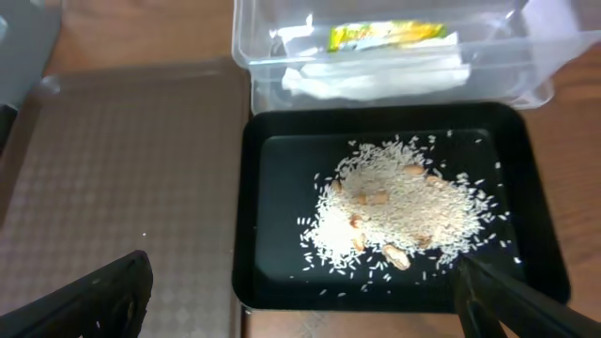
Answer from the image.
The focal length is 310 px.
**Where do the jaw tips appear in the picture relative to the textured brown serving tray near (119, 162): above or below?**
below

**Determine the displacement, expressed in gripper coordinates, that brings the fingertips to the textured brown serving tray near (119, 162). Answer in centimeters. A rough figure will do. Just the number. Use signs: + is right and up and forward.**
-21, -7, 25

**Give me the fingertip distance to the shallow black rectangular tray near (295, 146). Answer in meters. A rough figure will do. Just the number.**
0.25

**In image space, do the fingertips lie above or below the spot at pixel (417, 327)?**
above

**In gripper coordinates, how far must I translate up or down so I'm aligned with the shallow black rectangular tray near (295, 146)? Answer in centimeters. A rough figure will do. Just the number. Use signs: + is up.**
-5

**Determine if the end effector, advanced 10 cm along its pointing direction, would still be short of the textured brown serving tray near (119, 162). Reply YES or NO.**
YES

